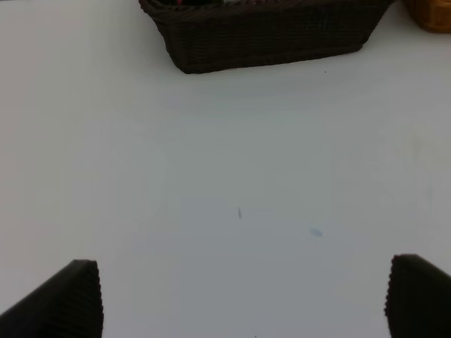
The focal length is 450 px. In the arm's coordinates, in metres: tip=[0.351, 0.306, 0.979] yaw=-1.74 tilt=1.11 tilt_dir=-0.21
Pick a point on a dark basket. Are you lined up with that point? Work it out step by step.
Dark basket: at (272, 33)
Going straight down, the gripper lands: below the image
Error right in the image ≈ 0.055 m
Error up in the image ≈ 0.360 m
Image right, in the arm's axes = (cos(yaw), sin(yaw)) = (cos(-1.74), sin(-1.74)) = (-0.168, -0.986)
Image up, in the arm's axes = (-sin(yaw), cos(yaw)) = (0.986, -0.168)
Move = error right · image right + error up · image up = 0.055 · (-0.168, -0.986) + 0.360 · (0.986, -0.168) = (0.346, -0.115) m
Goal = tip + move = (0.351, 0.306) + (0.346, -0.115) = (0.697, 0.191) m
Distance to move = √(0.346² + (-0.115)²) = 0.365 m
Lined up (within 0.02 m)? 0.365 ≥ 0.02, so no
